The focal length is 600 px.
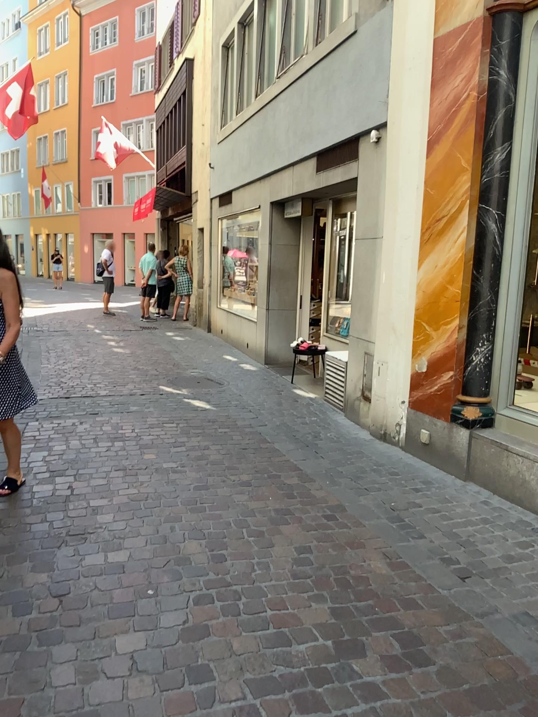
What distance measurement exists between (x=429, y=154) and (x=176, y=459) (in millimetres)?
2785

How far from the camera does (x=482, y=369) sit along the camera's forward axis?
414cm

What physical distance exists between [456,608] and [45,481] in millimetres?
2497

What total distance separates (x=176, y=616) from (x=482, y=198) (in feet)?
10.5

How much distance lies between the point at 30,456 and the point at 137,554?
5.44 ft

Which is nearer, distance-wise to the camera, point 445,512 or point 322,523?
point 322,523

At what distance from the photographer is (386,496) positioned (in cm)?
376

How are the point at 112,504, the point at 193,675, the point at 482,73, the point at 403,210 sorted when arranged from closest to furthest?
the point at 193,675 → the point at 112,504 → the point at 482,73 → the point at 403,210

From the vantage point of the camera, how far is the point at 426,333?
430cm

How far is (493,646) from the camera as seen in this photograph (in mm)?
2277

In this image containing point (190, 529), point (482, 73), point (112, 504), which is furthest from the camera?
point (482, 73)

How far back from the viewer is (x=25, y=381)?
3500 mm

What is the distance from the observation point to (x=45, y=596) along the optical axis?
248cm

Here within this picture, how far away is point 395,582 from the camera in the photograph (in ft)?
8.87

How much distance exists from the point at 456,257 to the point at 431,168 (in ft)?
2.16

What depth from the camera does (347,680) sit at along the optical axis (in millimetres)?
2039

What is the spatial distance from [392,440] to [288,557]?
7.23 feet

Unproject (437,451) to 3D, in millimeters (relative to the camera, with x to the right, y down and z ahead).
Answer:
(1198, 679, 4289)

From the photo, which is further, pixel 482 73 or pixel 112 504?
pixel 482 73

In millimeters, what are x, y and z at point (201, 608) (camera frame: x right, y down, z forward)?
(-277, 1018, 2420)

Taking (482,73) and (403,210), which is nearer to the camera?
(482,73)

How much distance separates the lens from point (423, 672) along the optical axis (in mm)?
2104

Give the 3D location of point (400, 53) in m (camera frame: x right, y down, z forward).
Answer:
(0.97, -2.26, 4.46)
